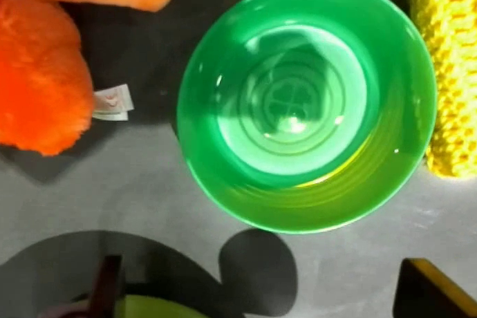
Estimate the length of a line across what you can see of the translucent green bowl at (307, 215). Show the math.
Physical size ≈ 12.1 cm
Edge pixels: (184, 158), (427, 53)
Size in pixels = √((427 - 184)² + (158 - 53)²) = 265 px
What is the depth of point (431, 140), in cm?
25.8
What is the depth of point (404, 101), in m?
0.252
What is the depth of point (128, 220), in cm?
31.6
